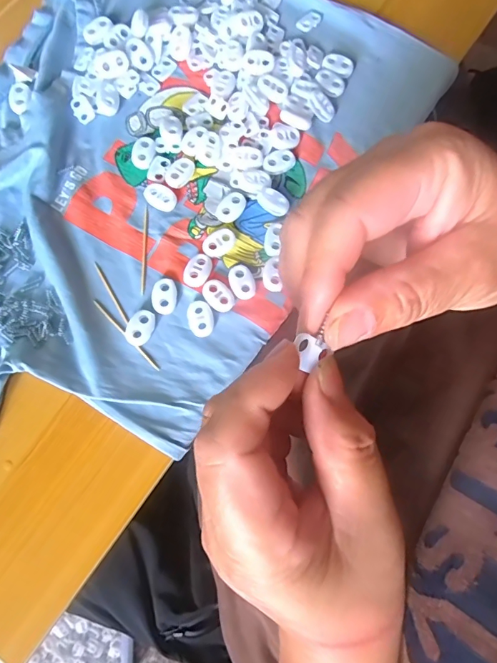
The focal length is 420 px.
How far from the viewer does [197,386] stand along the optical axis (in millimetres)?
256

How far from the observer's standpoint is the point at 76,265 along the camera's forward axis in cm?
27.0

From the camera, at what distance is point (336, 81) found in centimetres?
30.4

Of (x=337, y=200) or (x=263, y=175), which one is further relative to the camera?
(x=263, y=175)

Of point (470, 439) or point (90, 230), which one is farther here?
point (90, 230)

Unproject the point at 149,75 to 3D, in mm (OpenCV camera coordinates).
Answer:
(-71, -181, 306)

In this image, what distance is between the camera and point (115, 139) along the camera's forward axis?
29.4 cm

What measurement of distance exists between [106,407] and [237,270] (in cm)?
11.5

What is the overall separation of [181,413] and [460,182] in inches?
7.16

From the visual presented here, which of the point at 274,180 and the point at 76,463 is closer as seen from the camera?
the point at 76,463

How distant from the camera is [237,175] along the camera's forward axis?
0.945 ft

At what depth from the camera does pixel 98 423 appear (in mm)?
253

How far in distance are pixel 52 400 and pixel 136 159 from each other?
16.7 centimetres

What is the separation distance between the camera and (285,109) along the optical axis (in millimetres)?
293

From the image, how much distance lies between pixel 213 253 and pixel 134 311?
62mm

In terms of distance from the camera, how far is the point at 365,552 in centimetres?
13.5

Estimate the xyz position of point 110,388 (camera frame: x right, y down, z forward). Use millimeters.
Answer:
(-82, 34, 249)

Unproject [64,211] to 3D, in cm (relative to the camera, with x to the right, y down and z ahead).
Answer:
(-12.2, -7.9, 28.1)

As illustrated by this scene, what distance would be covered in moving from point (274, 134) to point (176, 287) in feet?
0.405

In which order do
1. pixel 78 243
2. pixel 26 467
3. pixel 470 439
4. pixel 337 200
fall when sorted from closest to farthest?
pixel 337 200
pixel 470 439
pixel 26 467
pixel 78 243

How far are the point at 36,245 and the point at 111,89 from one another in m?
0.124

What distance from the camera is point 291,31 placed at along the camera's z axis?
1.050 ft

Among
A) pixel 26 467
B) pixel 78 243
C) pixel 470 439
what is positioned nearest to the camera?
pixel 470 439
